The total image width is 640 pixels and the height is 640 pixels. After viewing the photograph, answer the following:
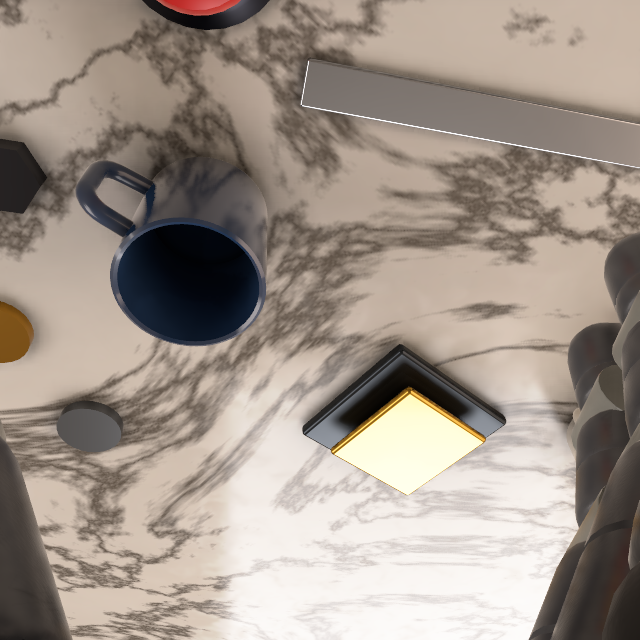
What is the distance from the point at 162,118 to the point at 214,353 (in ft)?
0.65

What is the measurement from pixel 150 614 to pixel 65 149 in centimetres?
59.4

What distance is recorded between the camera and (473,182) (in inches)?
16.86

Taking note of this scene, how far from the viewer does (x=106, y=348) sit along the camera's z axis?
19.85 inches

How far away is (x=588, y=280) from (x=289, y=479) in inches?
13.17

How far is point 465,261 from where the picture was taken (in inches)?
18.38

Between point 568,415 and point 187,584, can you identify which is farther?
point 187,584

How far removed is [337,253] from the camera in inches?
18.05

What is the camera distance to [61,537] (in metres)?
0.66

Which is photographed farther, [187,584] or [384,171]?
[187,584]

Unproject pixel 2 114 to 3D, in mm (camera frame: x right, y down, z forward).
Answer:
(-201, -130, 388)

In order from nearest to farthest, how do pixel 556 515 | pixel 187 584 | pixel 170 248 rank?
1. pixel 170 248
2. pixel 556 515
3. pixel 187 584

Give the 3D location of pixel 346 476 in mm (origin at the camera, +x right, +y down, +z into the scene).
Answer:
(27, 157, 613)

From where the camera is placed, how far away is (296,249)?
1.493ft

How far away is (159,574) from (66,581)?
0.11 meters

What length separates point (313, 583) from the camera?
72.8cm

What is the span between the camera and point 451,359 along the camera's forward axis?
0.53 m

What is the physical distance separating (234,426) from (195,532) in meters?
0.17

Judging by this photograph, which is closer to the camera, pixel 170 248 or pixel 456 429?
pixel 170 248

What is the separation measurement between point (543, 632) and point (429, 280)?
38.0 cm

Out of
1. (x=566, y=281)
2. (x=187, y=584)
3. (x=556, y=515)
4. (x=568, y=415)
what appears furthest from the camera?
(x=187, y=584)

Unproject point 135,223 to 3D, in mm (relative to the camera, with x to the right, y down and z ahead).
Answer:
(-104, -55, 346)

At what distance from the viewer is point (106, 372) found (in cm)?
52.0
